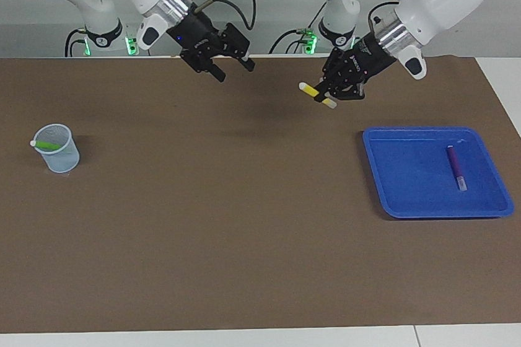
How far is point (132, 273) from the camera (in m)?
0.85
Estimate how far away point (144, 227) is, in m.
0.91
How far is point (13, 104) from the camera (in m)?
1.11
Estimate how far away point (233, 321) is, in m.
0.79
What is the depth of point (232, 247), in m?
0.88
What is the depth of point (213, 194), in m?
0.96
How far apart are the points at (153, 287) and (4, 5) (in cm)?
157.9
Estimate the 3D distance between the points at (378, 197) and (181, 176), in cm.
50.0
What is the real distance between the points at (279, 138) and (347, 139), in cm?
19.1
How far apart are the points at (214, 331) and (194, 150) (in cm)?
44.5
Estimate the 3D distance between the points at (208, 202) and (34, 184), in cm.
44.6
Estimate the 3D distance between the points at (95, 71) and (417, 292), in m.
1.05
